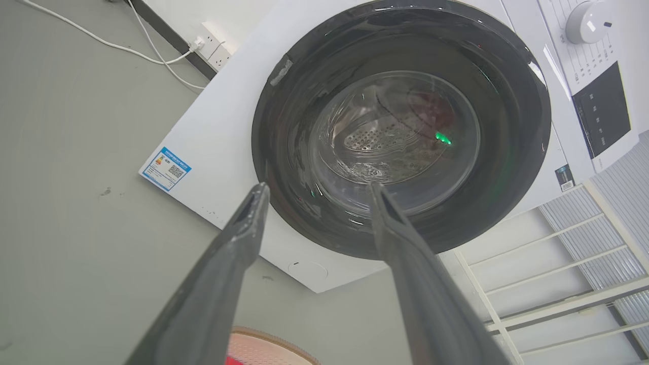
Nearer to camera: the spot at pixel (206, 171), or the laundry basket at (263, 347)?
The laundry basket at (263, 347).
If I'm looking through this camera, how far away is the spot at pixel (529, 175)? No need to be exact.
42 centimetres.
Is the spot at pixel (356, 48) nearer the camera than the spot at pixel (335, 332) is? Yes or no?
Yes.
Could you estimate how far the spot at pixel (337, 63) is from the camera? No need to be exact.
38 centimetres.
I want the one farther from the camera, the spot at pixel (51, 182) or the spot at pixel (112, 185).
The spot at pixel (112, 185).
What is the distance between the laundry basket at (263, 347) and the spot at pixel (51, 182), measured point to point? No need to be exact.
53 centimetres.
